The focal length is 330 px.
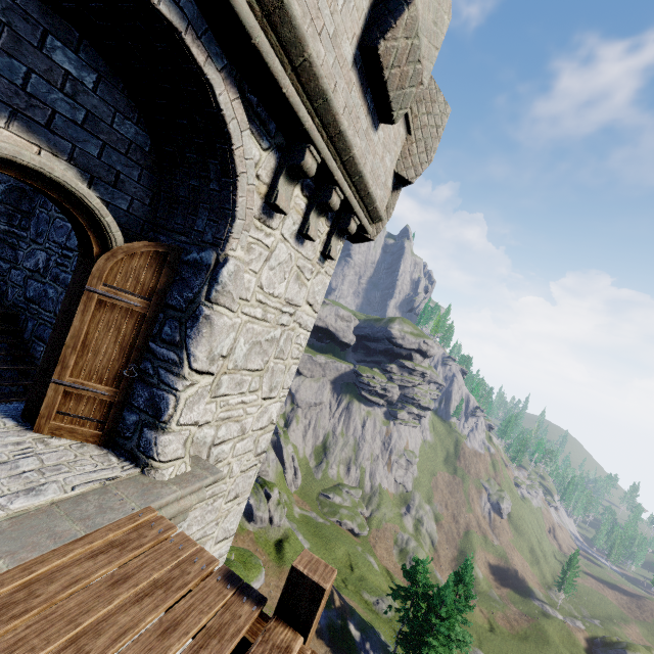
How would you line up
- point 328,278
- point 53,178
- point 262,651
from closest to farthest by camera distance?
1. point 262,651
2. point 53,178
3. point 328,278

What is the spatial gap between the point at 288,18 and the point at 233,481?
6.57 meters

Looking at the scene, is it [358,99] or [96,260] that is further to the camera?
[358,99]

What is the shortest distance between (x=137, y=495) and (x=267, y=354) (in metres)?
2.66

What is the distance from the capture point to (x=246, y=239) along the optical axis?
4.03m

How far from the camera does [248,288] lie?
4.52 metres

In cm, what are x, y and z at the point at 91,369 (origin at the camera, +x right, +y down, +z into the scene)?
(-283, 51, 393)

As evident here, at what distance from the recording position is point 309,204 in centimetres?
510

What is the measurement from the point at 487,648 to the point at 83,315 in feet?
248

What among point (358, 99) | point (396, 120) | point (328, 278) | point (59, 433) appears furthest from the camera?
point (328, 278)

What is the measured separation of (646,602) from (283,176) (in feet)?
422

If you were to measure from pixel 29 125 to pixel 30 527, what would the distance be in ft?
11.4

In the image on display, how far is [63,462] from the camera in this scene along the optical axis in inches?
139

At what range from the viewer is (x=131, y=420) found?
13.1ft

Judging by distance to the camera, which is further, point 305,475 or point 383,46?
point 305,475

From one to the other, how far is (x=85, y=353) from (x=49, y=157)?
208 cm

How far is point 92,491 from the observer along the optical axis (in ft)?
10.9

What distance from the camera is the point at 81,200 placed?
3457 mm

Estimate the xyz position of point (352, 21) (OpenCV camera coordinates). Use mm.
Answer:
(287, -3493, 3744)

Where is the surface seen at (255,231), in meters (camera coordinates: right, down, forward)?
(-0.92, -1.24, 4.25)

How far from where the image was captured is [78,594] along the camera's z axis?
2.33 meters

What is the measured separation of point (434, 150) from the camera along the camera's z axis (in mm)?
6801
